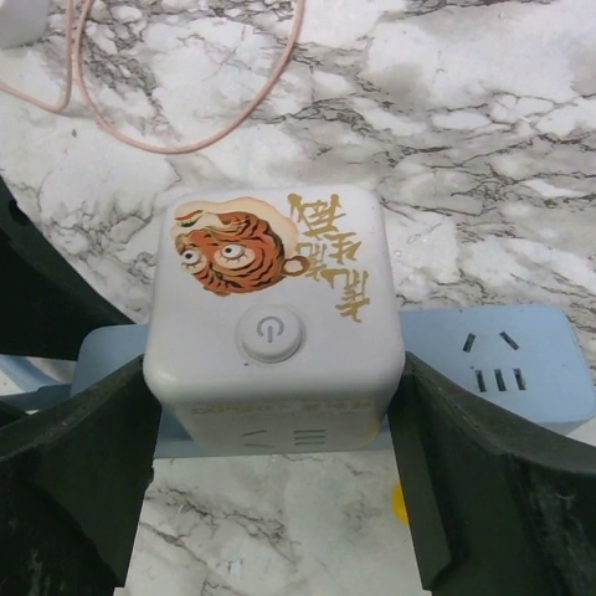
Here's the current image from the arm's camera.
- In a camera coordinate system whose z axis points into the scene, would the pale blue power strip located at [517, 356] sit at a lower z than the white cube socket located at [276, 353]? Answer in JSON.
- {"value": "no"}
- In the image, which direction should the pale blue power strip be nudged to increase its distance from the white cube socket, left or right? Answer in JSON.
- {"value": "right"}
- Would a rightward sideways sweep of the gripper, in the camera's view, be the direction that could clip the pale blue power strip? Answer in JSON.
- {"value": "yes"}
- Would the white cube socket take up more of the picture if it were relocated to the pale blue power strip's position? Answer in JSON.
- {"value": "no"}
